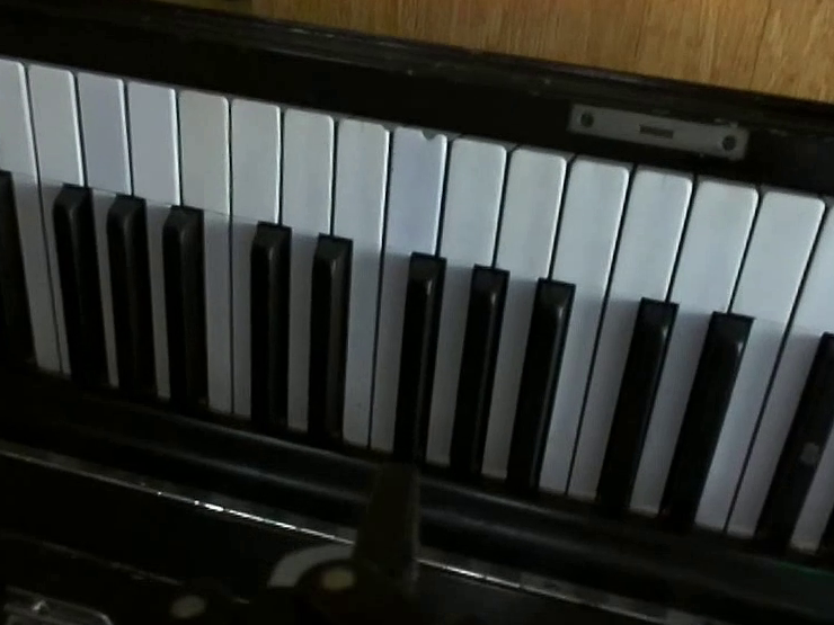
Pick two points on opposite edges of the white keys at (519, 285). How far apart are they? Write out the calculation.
Actual size: about 14.3 cm
Endpoints: (492, 476), (539, 149)
Size in the image = sqrt((539 - 492)^2 + (476 - 149)^2) = 330 px
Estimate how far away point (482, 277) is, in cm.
33.5
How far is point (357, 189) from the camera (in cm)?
33.6
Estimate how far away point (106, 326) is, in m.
0.392
